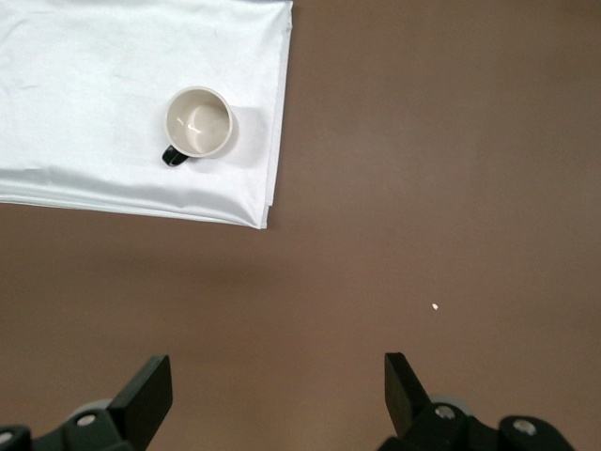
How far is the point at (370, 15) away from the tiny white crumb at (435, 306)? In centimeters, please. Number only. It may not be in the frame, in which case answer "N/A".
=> 48.0
